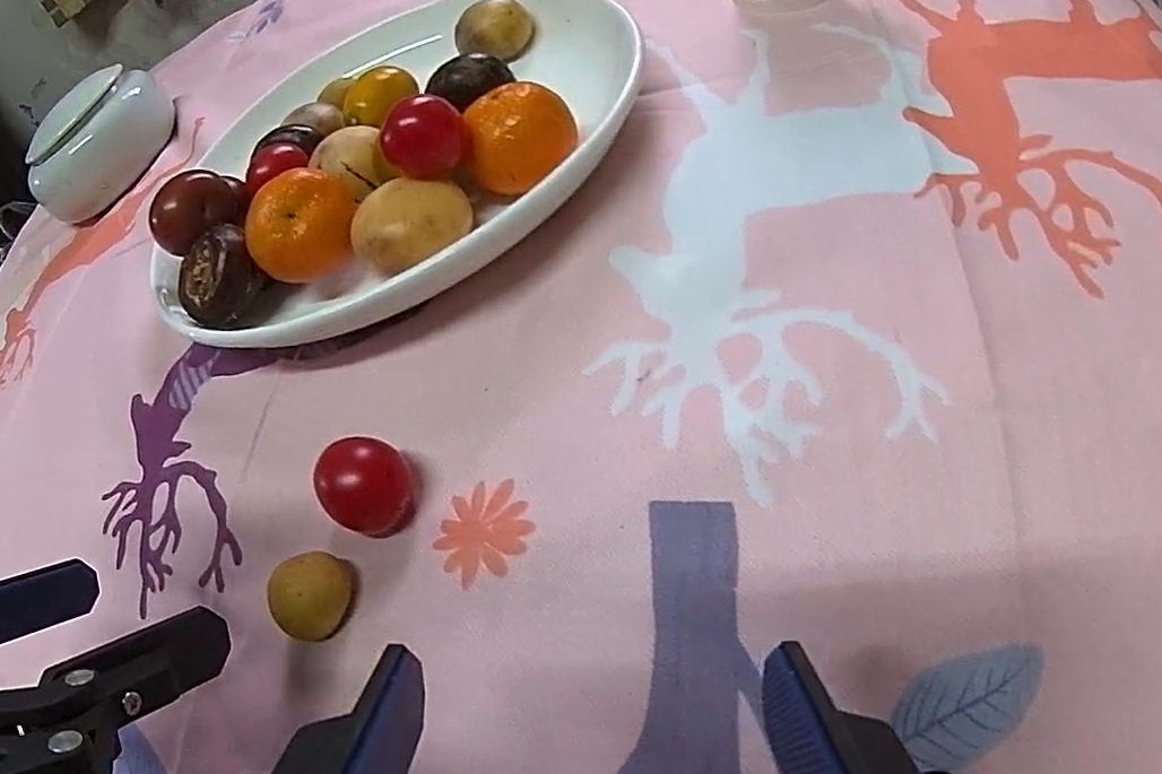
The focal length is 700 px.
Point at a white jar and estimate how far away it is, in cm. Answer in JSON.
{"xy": [106, 128], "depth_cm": 37.5}
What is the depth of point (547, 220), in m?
0.255
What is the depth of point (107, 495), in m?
0.266
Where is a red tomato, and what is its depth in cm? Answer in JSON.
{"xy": [364, 480], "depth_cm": 20.2}
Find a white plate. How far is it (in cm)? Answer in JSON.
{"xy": [583, 52], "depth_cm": 29.3}
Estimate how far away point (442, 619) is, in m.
0.197
